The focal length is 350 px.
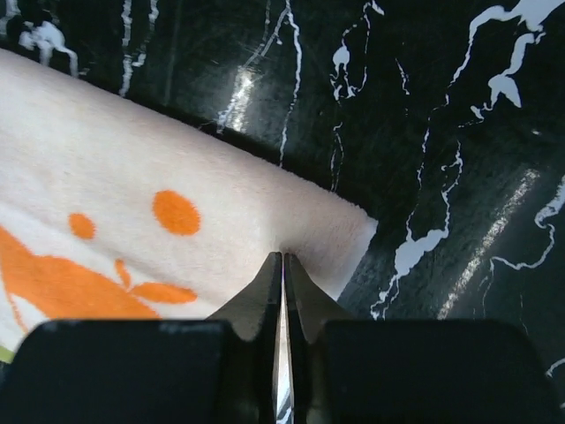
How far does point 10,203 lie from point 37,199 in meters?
0.023

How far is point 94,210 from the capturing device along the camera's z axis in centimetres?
18.1

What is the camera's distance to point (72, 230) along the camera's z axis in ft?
0.629

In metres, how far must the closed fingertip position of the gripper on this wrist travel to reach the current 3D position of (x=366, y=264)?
0.040

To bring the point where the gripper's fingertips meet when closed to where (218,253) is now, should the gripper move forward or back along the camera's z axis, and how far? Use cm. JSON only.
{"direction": "forward", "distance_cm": 1.9}

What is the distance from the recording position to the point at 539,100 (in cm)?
11.6

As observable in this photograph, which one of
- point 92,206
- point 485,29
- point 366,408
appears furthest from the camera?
point 92,206

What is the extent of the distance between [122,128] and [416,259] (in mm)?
145

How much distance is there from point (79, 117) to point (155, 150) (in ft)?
0.139

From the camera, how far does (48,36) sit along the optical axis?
15.7cm

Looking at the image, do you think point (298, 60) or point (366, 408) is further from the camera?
point (298, 60)

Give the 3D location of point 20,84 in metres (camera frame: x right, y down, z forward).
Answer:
(-0.126, -0.063, 0.163)

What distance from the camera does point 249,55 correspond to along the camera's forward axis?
13.6 centimetres

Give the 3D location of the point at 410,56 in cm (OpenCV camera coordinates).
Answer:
(4.4, -5.6, 12.1)

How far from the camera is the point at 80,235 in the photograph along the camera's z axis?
19.2 centimetres

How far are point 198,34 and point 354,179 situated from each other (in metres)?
0.087

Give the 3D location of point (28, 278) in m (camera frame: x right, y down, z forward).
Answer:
(-0.167, 0.041, 0.221)

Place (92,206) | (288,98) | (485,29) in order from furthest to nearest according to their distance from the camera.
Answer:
1. (92,206)
2. (288,98)
3. (485,29)

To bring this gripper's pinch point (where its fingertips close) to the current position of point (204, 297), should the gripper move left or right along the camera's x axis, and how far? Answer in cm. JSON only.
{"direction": "left", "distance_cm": 4.2}

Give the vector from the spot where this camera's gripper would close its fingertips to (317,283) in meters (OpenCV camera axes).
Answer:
(0.016, 0.011, 0.006)

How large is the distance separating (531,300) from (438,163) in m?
0.072

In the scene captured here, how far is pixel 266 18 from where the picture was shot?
0.424ft

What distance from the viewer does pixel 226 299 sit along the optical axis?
180 millimetres

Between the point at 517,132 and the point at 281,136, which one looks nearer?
the point at 517,132

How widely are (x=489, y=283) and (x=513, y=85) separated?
3.12 inches

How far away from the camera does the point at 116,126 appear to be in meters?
0.158

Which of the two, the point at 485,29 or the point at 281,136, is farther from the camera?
the point at 281,136
